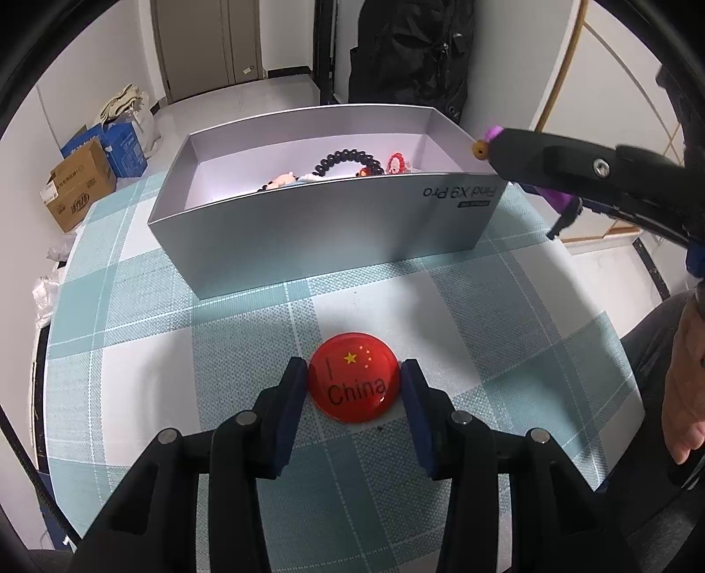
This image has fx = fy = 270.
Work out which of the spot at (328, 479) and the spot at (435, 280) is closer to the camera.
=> the spot at (328, 479)
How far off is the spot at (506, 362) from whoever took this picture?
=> roughly 132 mm
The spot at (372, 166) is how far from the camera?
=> roughly 165 mm
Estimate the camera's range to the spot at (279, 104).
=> roughly 1263 mm
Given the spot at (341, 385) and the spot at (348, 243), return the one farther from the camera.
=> the spot at (348, 243)
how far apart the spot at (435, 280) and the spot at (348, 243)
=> roughly 58 mm
